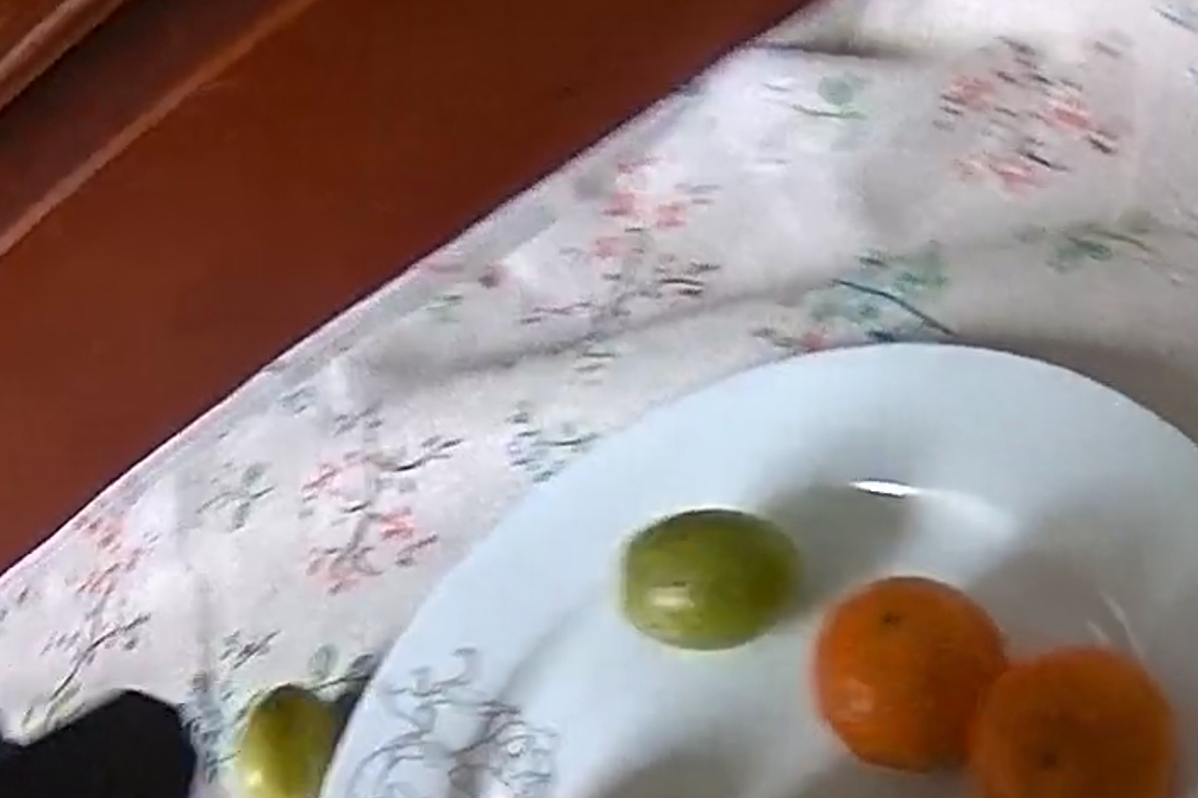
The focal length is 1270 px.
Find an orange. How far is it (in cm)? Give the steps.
Position in the image: (909, 658)
Opposite edges: (862, 757), (942, 583)
Size in pixels = sqrt((942 - 862)^2 + (757 - 583)^2) = 192 px
True size ≈ 3.2 cm
Depth = focal length * true size / size in pixels = 1270 * 3.2 / 192 = 21.2 cm
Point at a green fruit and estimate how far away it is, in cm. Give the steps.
Position in the image: (710, 581)
Opposite edges: (622, 580), (797, 580)
Size in pixels = 797 - 622 = 175 px
True size ≈ 3.4 cm
Depth = focal length * true size / size in pixels = 1270 * 3.4 / 175 = 24.7 cm
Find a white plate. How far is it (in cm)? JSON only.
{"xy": [1022, 482], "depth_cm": 23.2}
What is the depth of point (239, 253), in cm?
35.8
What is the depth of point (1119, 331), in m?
0.24
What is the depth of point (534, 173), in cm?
36.1
